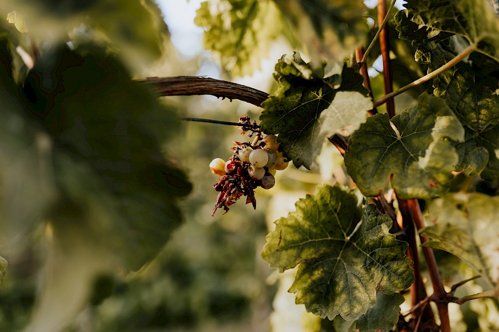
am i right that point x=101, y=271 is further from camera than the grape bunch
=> No
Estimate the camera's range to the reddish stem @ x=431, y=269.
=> About 0.466 m
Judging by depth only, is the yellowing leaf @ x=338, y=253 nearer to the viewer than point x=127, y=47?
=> No
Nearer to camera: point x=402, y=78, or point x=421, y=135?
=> Point x=421, y=135
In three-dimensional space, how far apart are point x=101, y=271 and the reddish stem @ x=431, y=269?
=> About 0.307 m
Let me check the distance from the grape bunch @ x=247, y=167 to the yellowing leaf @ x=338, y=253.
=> About 0.116 m
